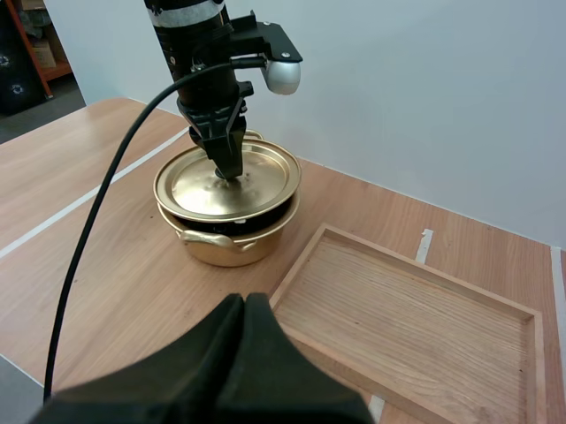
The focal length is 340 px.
Compute the depth of the pot seen at (232,243) in camera coordinates.
roughly 34.3 cm
Roughly how far is the lid seen at (222,185) from the pot seen at (232,243) in the actual scene?
roughly 7.9 cm
Depth estimate for the surface at (462,83), please.
roughly 40.2 cm
Compare the depth of the wooden tray seen at (416,328) and the surface at (486,238); which is closer to the camera?
the wooden tray seen at (416,328)
